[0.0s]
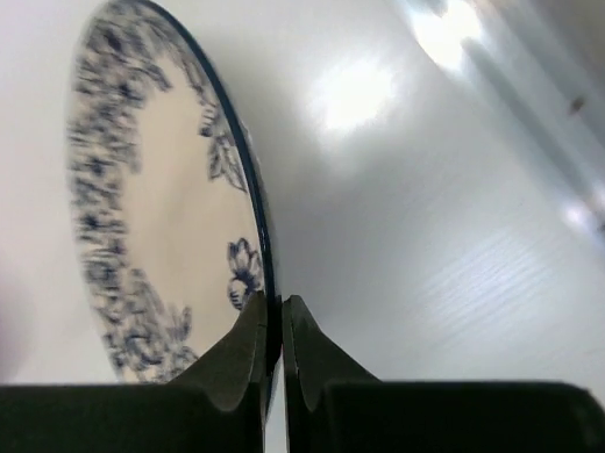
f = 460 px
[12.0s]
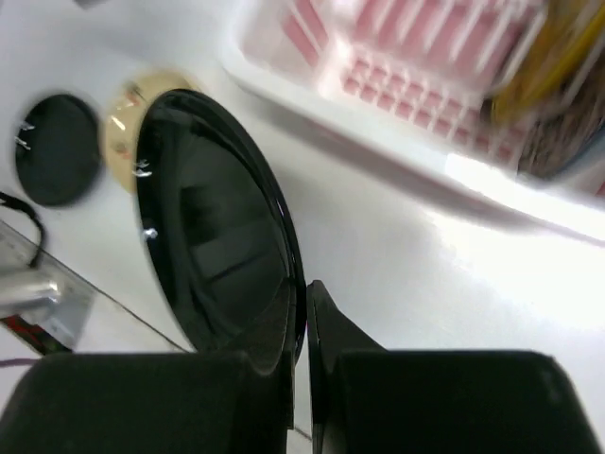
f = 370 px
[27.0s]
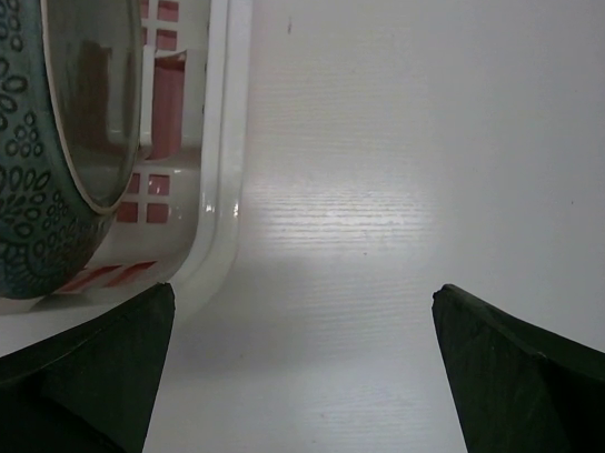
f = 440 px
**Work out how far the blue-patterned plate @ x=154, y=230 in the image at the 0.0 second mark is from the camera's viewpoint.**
21.8 cm

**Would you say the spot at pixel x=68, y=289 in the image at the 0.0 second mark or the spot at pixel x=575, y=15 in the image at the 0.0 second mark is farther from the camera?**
The spot at pixel x=68, y=289 in the image at the 0.0 second mark

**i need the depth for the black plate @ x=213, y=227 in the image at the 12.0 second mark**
18.7 cm

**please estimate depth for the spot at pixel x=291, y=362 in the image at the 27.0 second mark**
32.2 cm

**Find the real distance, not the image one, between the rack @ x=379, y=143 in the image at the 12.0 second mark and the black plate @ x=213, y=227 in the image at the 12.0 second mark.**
11.7 cm

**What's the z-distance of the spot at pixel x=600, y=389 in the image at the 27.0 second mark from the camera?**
6.4 cm

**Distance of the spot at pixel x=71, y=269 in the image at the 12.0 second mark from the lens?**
49.6 cm

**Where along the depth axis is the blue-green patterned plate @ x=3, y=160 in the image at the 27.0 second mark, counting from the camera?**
12.4 cm

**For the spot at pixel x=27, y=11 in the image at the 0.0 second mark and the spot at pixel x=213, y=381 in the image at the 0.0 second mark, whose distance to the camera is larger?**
The spot at pixel x=27, y=11 in the image at the 0.0 second mark

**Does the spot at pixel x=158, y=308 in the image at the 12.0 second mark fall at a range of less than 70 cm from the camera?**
Yep

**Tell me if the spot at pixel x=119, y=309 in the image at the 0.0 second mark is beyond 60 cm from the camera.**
Nope

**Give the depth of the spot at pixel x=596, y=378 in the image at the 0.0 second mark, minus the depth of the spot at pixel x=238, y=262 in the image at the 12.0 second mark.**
10.2 cm

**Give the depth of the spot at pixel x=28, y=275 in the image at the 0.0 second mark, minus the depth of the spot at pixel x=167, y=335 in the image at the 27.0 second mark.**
16.6 cm

